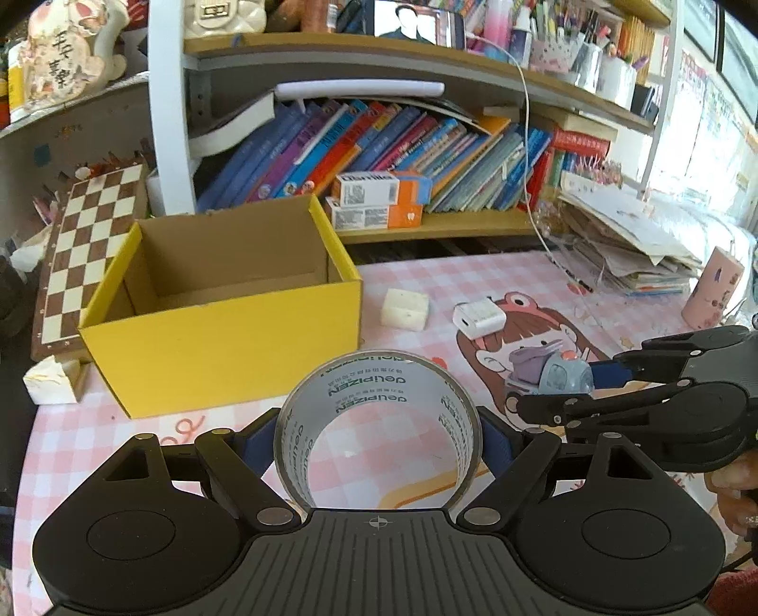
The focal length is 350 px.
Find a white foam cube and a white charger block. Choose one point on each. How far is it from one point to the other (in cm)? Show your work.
White foam cube: pixel (405, 308), depth ≈ 39.9 cm
White charger block: pixel (479, 320), depth ≈ 39.7 cm
Offset across the image ≈ 8.6 cm
Depth offset = 39.9 - 39.7 = 0.2 cm
Distance = √(offset across the image² + depth offset²) = √(8.6² + 0.2²) = 8.6 cm
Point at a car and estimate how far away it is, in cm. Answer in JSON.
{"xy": [554, 375], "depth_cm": 19.3}
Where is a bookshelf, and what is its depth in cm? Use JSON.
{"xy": [379, 142], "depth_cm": 49.5}
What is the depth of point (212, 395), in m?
0.294
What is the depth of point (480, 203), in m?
0.625
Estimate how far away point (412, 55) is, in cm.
40.0
